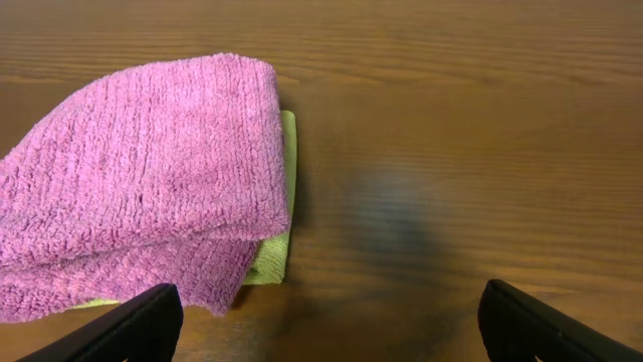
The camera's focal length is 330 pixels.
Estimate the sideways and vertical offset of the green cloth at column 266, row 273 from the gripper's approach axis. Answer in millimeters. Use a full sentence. In the end effector's frame, pointing the fingers straight at the green cloth at column 266, row 273 calls for a shift of 32 millimeters left and 57 millimeters down.
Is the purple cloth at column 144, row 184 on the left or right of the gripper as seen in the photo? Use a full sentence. To line up with the purple cloth at column 144, row 184, the gripper must shift left.
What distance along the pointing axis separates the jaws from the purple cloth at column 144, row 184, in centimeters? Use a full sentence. To be level with the purple cloth at column 144, row 184, the gripper must still advance 7.4 centimeters.
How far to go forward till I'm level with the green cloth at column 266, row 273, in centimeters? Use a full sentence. The fingertips would draw level with the green cloth at column 266, row 273 after a forward move of 7.4 centimeters.
